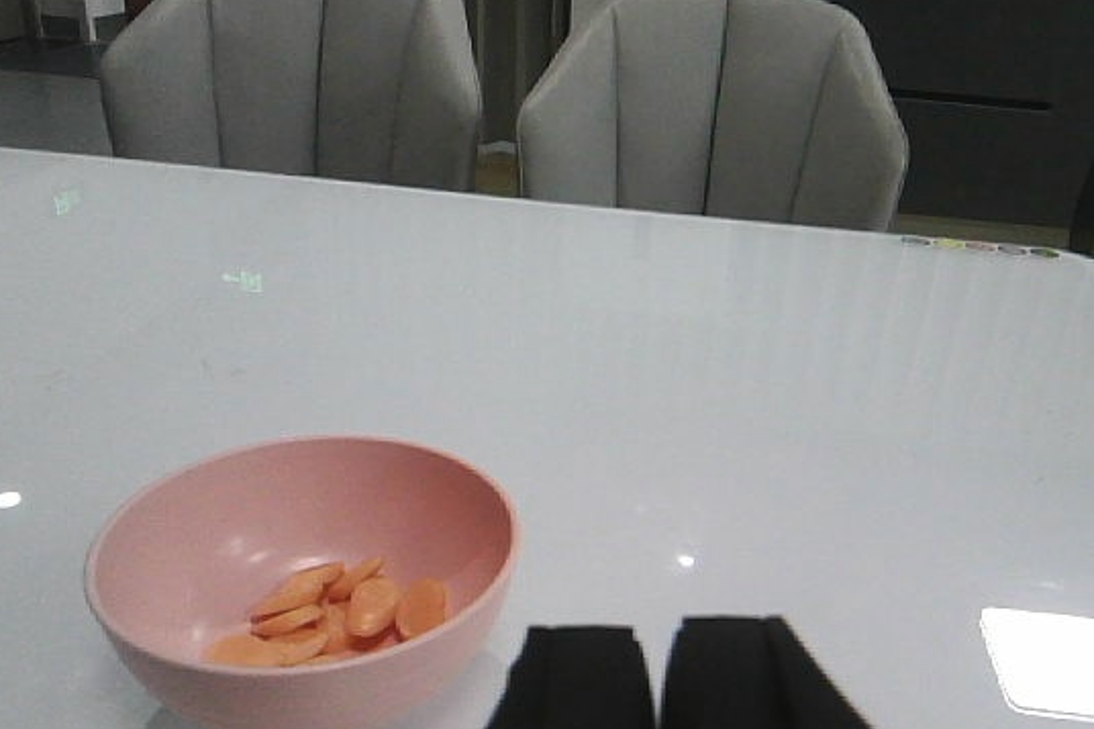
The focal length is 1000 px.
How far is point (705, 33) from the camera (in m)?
1.301
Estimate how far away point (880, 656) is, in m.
0.395
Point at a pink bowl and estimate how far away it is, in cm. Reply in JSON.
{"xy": [219, 531], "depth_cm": 37.5}
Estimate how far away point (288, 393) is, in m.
0.548
